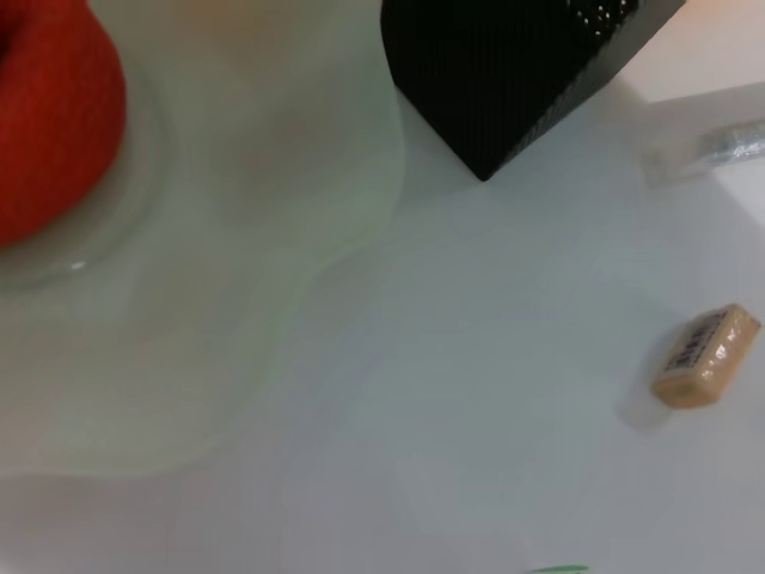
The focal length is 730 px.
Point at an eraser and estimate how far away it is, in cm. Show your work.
Position in the image: (702, 365)
Edges: (678, 408), (736, 305)
Size in the image = √((736 − 678)² + (408 − 305)²) = 118 px
Physical size ≈ 3.7 cm
Depth = focal length × physical size / size in the image = 730 × 3.7 / 118 = 22.9 cm
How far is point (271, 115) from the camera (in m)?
0.229
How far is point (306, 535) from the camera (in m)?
0.204
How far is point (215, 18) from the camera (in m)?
0.237
